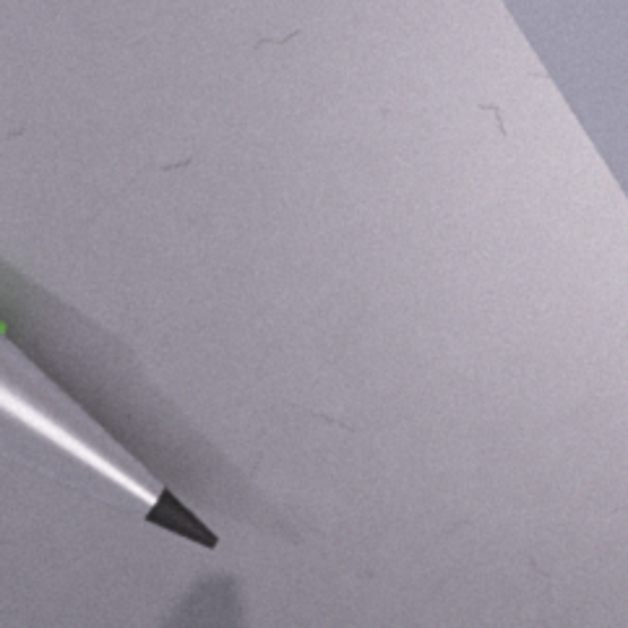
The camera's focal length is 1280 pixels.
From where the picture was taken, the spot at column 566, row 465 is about 182 millimeters away.
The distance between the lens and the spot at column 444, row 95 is 176 millimeters.
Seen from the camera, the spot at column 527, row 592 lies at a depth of 184 millimeters.
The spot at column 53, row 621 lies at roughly 183 millimeters from the camera.
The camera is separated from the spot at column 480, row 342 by 180 millimeters.
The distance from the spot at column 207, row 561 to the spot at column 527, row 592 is 45 millimeters.
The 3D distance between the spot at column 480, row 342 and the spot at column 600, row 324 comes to 16 millimeters.
